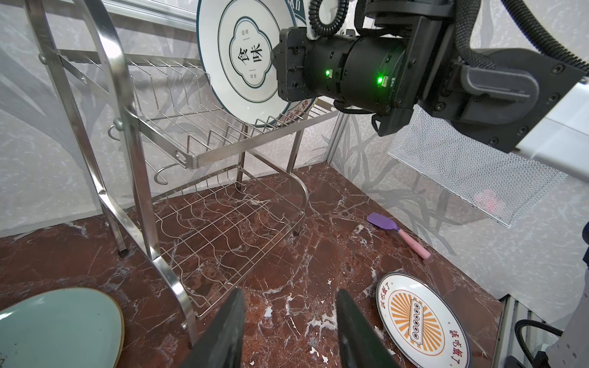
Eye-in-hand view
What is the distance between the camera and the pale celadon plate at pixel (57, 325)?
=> Looks like 30.4 cm.
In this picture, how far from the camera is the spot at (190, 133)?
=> I'd estimate 53.8 cm.
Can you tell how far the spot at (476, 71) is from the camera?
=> About 13.5 cm.
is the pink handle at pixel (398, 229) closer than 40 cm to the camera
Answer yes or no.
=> No.
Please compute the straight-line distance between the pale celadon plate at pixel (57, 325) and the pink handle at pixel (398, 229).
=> Close to 77.4 cm.
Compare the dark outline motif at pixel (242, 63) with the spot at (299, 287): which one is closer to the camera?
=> The dark outline motif at pixel (242, 63) is the nearer one.
